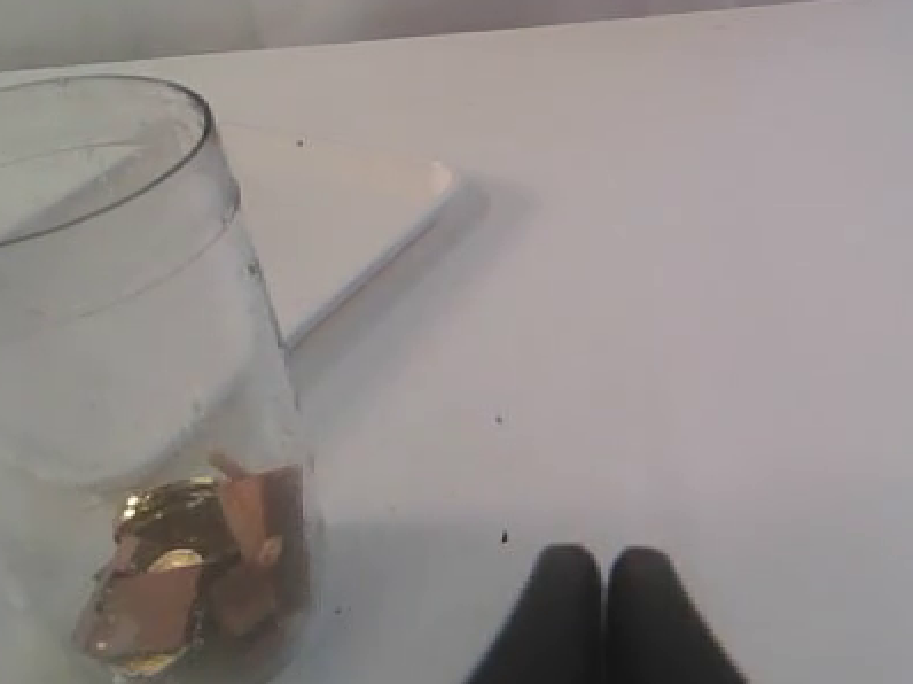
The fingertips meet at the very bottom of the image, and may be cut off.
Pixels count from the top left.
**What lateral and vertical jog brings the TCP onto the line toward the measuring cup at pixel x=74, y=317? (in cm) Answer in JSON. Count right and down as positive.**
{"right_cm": -10.0, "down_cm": -0.4}

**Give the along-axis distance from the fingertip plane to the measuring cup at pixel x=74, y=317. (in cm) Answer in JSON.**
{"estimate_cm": 11.1}

